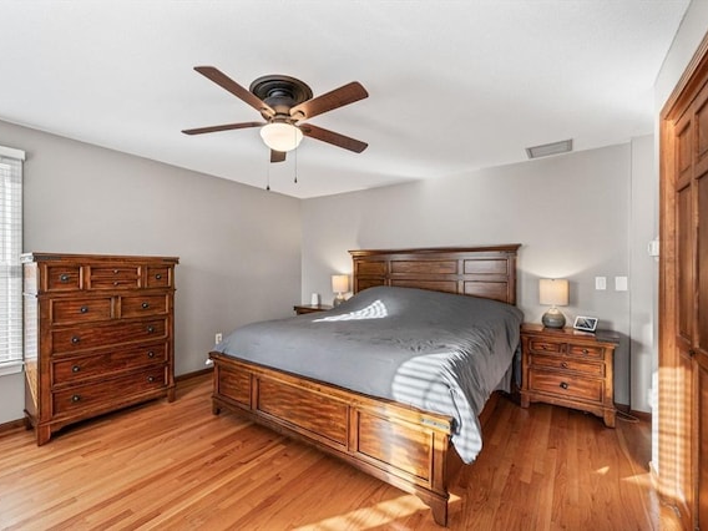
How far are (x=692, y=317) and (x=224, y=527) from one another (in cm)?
244

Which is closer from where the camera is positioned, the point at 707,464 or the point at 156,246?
the point at 707,464

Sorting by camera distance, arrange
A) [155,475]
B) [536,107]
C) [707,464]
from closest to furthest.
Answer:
[707,464]
[155,475]
[536,107]

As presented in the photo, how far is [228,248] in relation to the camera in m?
4.38

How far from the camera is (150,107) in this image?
2415 mm

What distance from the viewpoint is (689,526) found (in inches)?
63.9

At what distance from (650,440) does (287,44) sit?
11.9 feet

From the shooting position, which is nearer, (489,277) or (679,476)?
(679,476)

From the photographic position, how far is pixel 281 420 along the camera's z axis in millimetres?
2555

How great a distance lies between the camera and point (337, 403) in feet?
7.40

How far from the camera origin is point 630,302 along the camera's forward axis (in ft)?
10.5

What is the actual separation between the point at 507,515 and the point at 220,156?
3.65 metres

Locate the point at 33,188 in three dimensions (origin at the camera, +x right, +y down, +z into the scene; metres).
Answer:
(-2.68, -0.64, 2.77)

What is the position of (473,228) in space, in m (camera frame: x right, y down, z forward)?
(1.35, -0.42, 4.02)

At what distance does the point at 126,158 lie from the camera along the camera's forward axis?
3.37 metres

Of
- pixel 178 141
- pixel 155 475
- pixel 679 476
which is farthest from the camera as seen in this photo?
pixel 178 141

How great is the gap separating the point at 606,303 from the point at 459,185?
1.89 metres

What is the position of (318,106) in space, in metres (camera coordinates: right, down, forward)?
(-0.20, -0.86, 1.86)

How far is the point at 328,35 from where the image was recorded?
1.68 meters

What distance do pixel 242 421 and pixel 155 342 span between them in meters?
1.11

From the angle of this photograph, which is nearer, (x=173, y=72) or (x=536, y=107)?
(x=173, y=72)

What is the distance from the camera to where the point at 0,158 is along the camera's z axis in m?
2.58

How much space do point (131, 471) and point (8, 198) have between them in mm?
2325
